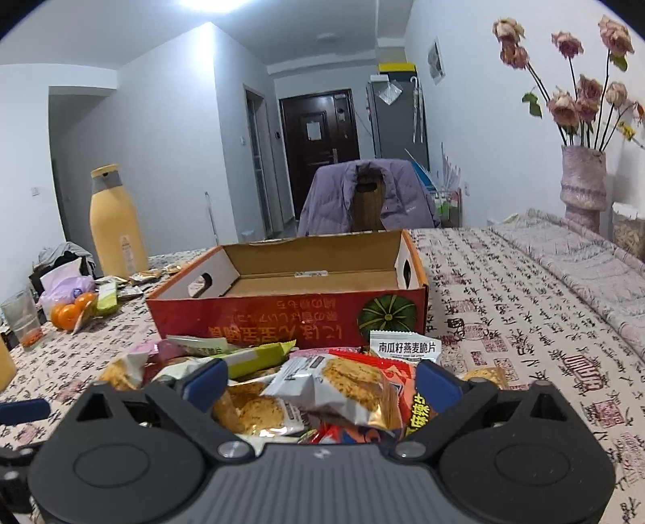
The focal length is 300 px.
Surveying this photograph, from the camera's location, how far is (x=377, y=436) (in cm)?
15.9

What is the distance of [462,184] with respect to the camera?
180.2 cm

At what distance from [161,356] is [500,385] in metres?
0.310

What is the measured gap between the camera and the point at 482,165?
4.593 ft

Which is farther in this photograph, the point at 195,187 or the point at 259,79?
the point at 259,79

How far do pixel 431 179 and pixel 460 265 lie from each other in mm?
2581

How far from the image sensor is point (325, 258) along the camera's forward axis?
0.503m

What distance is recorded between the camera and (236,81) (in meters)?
2.720

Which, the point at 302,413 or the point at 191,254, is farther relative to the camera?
the point at 191,254

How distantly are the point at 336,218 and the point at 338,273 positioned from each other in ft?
2.617

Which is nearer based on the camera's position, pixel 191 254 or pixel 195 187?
pixel 191 254

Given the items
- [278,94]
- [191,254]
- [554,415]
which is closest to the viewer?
[554,415]

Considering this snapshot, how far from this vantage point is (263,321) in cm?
30.5

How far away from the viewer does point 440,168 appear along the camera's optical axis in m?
2.287

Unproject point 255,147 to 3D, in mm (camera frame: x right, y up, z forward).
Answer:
(-877, 1844, 3479)

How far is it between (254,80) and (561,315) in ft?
14.031

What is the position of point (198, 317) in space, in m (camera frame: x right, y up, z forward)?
(-0.141, -0.030, 0.318)

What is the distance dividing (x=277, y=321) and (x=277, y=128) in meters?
4.659

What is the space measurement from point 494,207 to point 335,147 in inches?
143.61

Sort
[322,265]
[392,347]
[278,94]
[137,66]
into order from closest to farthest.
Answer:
1. [392,347]
2. [322,265]
3. [137,66]
4. [278,94]

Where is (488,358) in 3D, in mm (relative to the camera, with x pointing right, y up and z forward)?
(163, -67, 260)

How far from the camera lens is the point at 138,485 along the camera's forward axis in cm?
3.8

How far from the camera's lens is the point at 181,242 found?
293.6 cm
